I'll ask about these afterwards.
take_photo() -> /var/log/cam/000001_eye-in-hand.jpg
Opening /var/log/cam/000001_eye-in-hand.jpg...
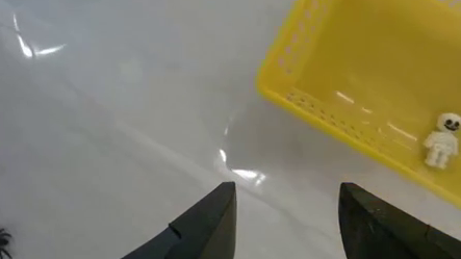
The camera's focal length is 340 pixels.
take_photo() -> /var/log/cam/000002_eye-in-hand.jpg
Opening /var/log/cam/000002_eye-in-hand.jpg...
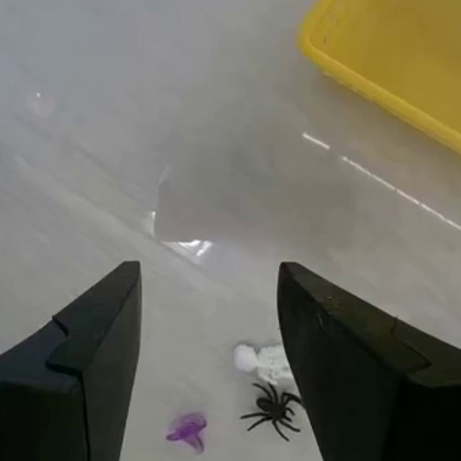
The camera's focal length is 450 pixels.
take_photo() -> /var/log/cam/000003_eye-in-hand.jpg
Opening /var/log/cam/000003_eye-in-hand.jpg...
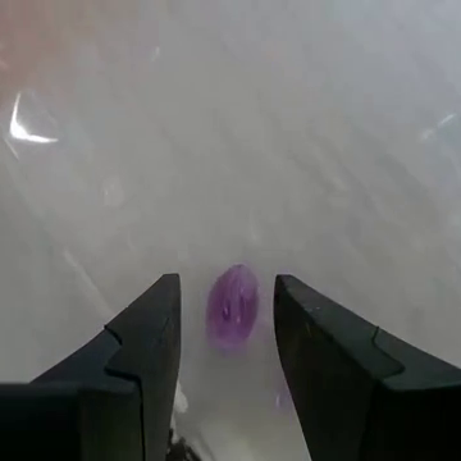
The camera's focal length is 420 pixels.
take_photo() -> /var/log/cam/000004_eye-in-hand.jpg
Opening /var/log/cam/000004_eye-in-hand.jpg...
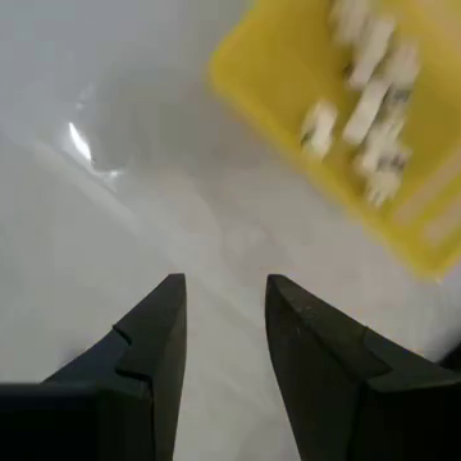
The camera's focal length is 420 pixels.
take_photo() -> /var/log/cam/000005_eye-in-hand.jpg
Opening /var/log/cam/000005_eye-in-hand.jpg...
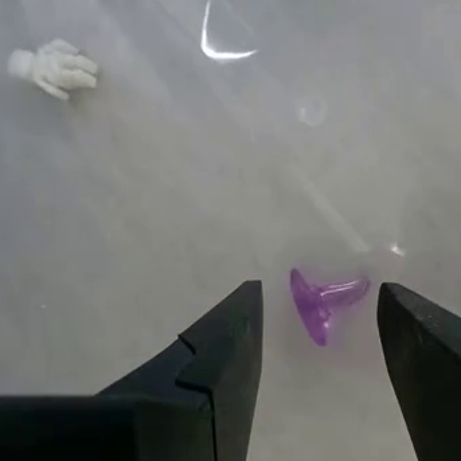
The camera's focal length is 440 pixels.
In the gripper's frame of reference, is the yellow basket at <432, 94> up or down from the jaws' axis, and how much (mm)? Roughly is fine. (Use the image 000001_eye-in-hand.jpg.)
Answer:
Shift 11 mm up to line up.
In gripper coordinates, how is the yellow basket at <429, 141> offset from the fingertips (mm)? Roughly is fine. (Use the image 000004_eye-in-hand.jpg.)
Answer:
About 122 mm right, 20 mm up and 144 mm forward.
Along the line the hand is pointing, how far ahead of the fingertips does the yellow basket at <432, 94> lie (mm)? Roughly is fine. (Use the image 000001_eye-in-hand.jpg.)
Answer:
120 mm more.
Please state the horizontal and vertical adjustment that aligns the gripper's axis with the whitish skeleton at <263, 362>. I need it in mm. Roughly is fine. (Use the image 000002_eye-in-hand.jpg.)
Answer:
Jog 33 mm right and 99 mm down.
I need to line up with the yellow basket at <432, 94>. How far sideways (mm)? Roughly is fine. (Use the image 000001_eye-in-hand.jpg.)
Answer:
Around 97 mm right.
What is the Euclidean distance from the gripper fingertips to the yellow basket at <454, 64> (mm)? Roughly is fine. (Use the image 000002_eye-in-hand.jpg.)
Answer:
177 mm away.
